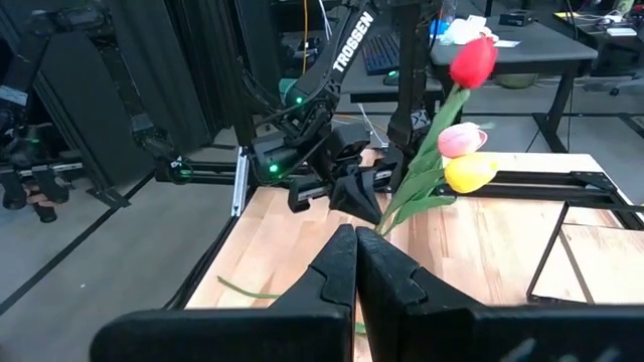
> Camera distance of the spot at [271, 53]? No need to be exact.
Around 10 ft
> I'm wondering how far the spot at [271, 53] is from the spot at [487, 93]. No need to be exact.
Around 7 ft
> is the spot at [417, 226] closer than 2.8 ft to the camera
True or false?
True
> Answer this for the image: the spot at [395, 113] closer to the camera than the spot at [84, 149]? True or false?
True
> The spot at [487, 93] — depth? No need to be exact.
Around 10 ft
> What's the z-distance of the spot at [622, 60] from the camera? No need to be exact.
Around 10 ft
